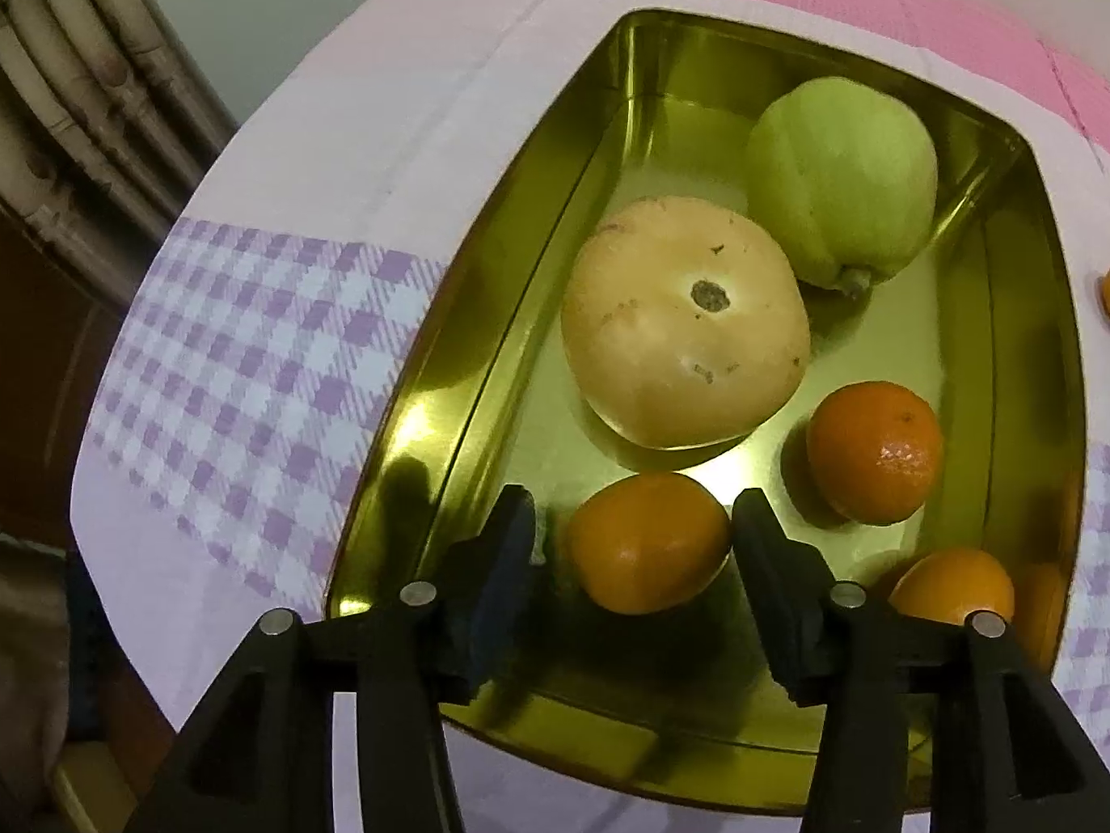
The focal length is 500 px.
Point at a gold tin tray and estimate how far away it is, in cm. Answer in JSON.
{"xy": [670, 706], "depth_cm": 11.7}
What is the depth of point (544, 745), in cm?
11.1
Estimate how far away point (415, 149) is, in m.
0.194
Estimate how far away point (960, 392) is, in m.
0.150
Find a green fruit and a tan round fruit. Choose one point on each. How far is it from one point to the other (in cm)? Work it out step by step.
Green fruit: pixel (841, 184), depth ≈ 12.1 cm
Tan round fruit: pixel (684, 319), depth ≈ 10.8 cm
Offset in the image plane ≈ 6.1 cm
Depth offset = 12.1 − 10.8 = 1.3 cm
Distance = √(offset in the image plane² + depth offset²) = √(6.1² + 1.3²) = 6.2 cm
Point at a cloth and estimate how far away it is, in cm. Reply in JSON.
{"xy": [428, 89], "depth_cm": 21.2}
